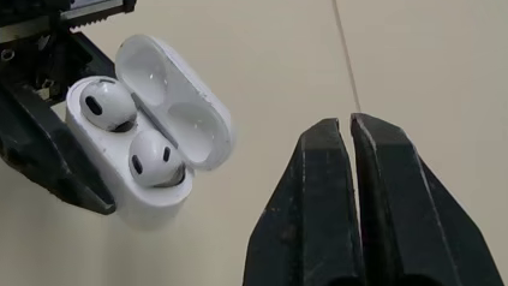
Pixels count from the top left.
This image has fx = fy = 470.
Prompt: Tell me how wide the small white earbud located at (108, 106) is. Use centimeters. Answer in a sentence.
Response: The small white earbud located at (108, 106) measures 1.9 cm across.

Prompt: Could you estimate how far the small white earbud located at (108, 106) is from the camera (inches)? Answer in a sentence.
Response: The distance between the lens and the small white earbud located at (108, 106) is 5.9 in.

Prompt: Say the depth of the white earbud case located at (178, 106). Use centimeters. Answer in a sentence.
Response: In camera coordinates, the white earbud case located at (178, 106) has a depth of 15.4 cm.

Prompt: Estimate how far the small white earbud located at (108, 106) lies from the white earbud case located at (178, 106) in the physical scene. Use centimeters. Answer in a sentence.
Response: The vector from the white earbud case located at (178, 106) to the small white earbud located at (108, 106) has a length of 2.2 cm.

